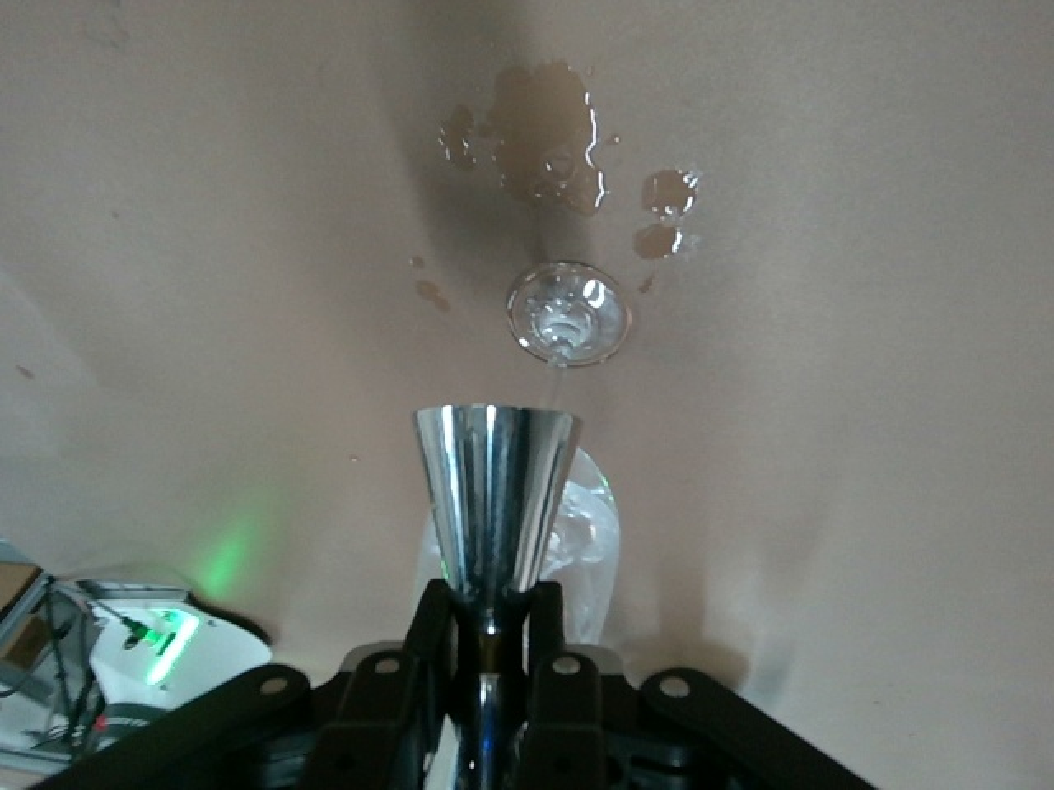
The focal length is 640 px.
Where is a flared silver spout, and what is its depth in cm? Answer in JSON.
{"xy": [496, 460], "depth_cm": 13.9}
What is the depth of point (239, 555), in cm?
63.2
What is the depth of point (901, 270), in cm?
29.6
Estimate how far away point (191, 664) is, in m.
0.712
